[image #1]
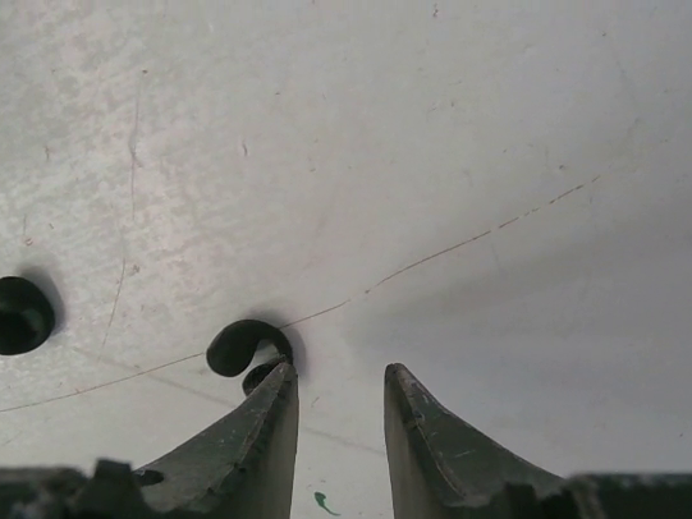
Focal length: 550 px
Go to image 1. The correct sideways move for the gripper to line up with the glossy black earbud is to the left.
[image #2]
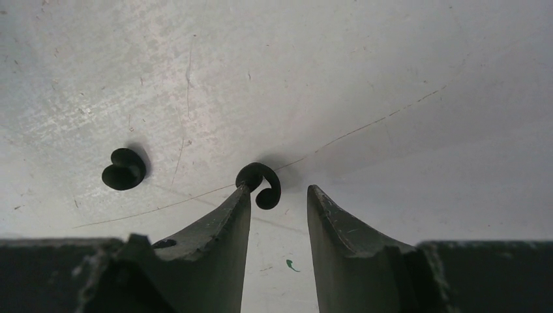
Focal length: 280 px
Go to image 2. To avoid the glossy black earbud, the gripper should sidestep right.
